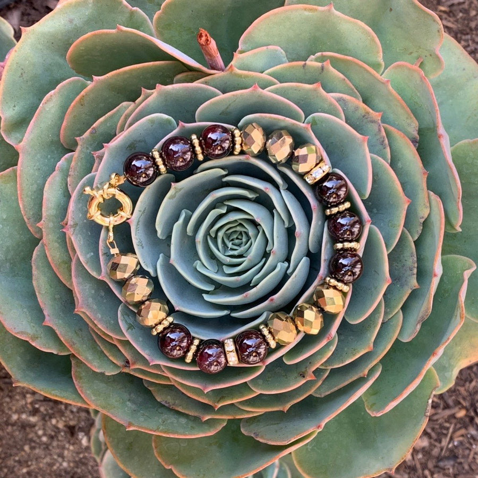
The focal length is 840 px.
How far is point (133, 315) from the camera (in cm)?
23.5
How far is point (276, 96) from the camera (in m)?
0.22
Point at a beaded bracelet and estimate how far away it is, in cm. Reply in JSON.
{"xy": [277, 320], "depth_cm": 22.5}
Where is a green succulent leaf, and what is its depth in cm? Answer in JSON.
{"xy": [136, 404], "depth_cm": 23.7}
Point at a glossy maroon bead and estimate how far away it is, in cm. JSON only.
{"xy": [211, 356], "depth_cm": 22.7}
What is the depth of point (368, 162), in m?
0.22
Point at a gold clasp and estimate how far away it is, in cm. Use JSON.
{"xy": [109, 195], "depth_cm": 22.7}
